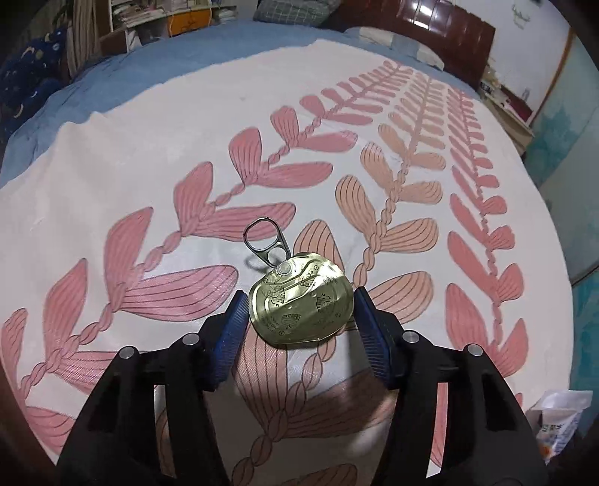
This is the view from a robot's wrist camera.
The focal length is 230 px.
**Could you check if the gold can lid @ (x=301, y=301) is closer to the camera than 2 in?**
No.

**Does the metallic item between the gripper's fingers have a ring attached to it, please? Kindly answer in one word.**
Yes

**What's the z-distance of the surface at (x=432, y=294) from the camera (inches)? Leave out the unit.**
5

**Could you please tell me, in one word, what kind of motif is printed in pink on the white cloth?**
Leaves

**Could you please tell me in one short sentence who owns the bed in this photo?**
I'm sorry, but I can't tell who owns the bed from this photo.

